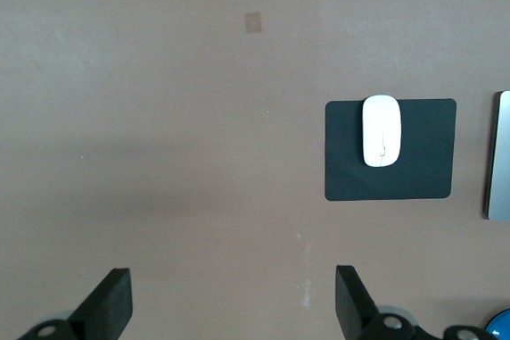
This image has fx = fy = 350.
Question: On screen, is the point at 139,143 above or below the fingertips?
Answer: In the photo, the point at 139,143 is above the fingertips.

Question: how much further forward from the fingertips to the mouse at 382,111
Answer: Approximately 37.0 cm.

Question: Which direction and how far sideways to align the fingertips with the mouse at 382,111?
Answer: 20.1 cm right to line up with the mouse at 382,111.

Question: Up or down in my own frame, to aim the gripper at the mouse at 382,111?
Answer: For pointing at the mouse at 382,111, the required vertical shift in gripper coordinates is up.

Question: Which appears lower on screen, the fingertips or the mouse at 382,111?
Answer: The fingertips are lower in the photo.

